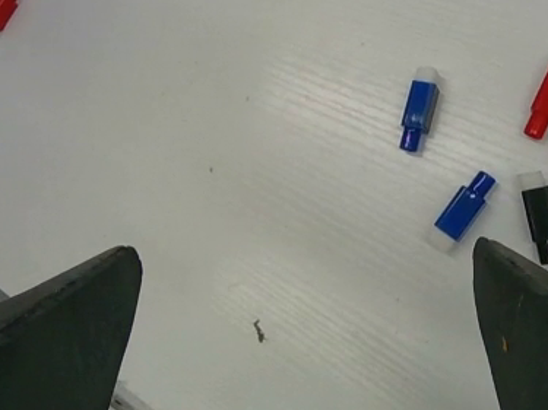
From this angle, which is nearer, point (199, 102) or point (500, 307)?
point (500, 307)

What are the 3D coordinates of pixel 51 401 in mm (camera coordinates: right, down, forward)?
(-39, 35, 106)

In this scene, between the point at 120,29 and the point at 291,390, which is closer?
the point at 291,390

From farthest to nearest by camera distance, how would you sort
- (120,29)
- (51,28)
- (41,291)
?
(51,28) → (120,29) → (41,291)

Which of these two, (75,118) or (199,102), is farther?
(75,118)

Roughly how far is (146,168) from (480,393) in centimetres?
21.8

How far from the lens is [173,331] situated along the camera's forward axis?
0.327 metres

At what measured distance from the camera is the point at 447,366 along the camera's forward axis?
26.0 cm

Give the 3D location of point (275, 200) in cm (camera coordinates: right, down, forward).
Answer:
(0.1, -0.2, 30.7)

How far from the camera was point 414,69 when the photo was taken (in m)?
0.280

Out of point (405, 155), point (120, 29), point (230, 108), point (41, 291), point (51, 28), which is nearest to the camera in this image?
point (41, 291)

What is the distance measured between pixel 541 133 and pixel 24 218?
314 mm

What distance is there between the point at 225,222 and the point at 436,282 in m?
0.118

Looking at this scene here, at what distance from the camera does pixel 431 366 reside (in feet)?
0.863

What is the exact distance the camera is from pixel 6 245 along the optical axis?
39.0cm

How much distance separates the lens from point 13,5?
1.340 ft

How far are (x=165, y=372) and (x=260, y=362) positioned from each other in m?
0.059

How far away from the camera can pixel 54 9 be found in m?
0.393

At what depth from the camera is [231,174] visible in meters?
0.320

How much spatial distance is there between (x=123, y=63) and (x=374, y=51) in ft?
0.531

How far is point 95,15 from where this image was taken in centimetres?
37.7

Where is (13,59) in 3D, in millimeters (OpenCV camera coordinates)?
(-177, -100, 406)

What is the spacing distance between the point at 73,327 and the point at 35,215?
0.290 meters
